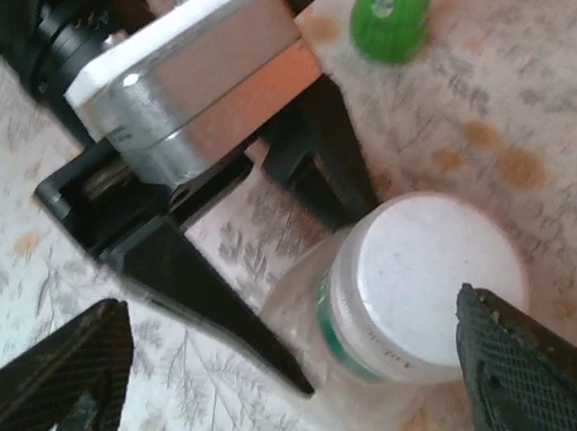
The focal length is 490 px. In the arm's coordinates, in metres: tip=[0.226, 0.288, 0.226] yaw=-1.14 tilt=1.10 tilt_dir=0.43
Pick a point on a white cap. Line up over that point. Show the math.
White cap: at (404, 262)
Spot straight below the gripper: (293, 390)
Gap right in the picture ≈ 0.022 m
Gap up in the picture ≈ 0.011 m
Picture right, in the arm's axes = (cos(yaw), sin(yaw)) = (cos(-1.14), sin(-1.14)) = (0.418, -0.909)
Picture up, in the arm's axes = (-sin(yaw), cos(yaw)) = (0.909, 0.418)
Move = gap right * picture right + gap up * picture up = 0.022 * (0.418, -0.909) + 0.011 * (0.909, 0.418) = (0.019, -0.015) m
Goal = tip + move = (0.226, 0.288) + (0.019, -0.015) = (0.245, 0.273) m
Distance to move = sqrt(0.019^2 + (-0.015)^2) = 0.024 m
Lined up before moving (within 0.02 m)? 0.024 >= 0.02, so no
